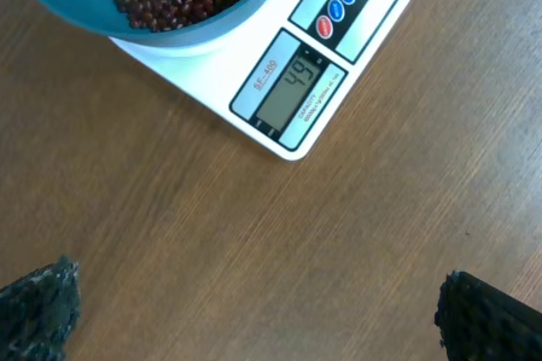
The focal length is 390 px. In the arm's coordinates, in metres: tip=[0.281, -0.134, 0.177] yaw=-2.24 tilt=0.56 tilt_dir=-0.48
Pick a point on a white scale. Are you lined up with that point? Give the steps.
White scale: pixel (273, 74)
Spot straight below the gripper: (293, 223)
Gap right in the picture ≈ -0.014 m
Gap up in the picture ≈ 0.103 m
Picture right, in the arm's axes = (cos(yaw), sin(yaw)) = (cos(-2.24), sin(-2.24)) = (-0.620, -0.784)
Picture up, in the arm's axes = (-sin(yaw), cos(yaw)) = (0.784, -0.620)
Move = gap right × picture right + gap up × picture up = -0.014 × (-0.620, -0.784) + 0.103 × (0.784, -0.620) = (0.089, -0.053) m
Goal = tip + move = (0.281, -0.134) + (0.089, -0.053) = (0.370, -0.187) m
Distance to move = √(0.089² + (-0.053)²) = 0.104 m
Lined up (within 0.02 m)? 0.104 ≥ 0.02, so no
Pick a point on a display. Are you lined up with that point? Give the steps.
Display: pixel (284, 98)
Spot straight below the gripper: (293, 223)
Gap right in the picture ≈ -0.007 m
Gap up in the picture ≈ 0.086 m
Picture right, in the arm's axes = (cos(yaw), sin(yaw)) = (cos(-2.24), sin(-2.24)) = (-0.620, -0.784)
Picture up, in the arm's axes = (-sin(yaw), cos(yaw)) = (0.784, -0.620)
Move = gap right × picture right + gap up × picture up = -0.007 × (-0.620, -0.784) + 0.086 × (0.784, -0.620) = (0.072, -0.048) m
Goal = tip + move = (0.281, -0.134) + (0.072, -0.048) = (0.353, -0.182) m
Distance to move = √(0.072² + (-0.048)²) = 0.087 m
Lined up (within 0.02 m)? 0.087 ≥ 0.02, so no
